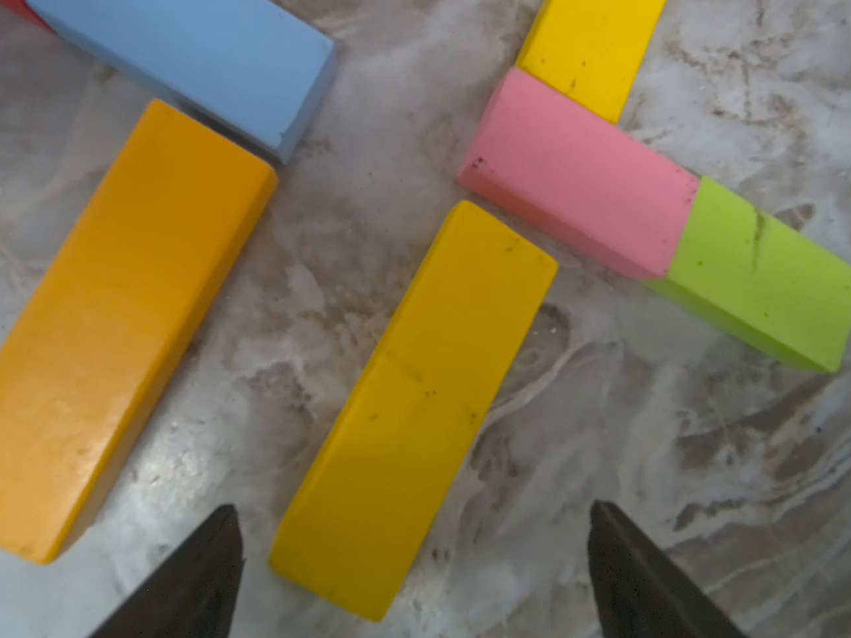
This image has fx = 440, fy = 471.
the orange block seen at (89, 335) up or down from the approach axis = up
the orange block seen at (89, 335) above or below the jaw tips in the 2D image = above
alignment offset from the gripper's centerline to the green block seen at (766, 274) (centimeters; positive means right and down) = (+9.5, -3.4)
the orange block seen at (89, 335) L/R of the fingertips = left
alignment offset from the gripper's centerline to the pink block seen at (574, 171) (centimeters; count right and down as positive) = (+3.9, -6.0)
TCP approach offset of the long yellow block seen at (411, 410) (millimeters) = 17
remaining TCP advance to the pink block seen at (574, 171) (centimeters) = 5.1
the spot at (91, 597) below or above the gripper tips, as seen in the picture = below
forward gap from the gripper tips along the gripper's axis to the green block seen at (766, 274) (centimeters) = 4.7
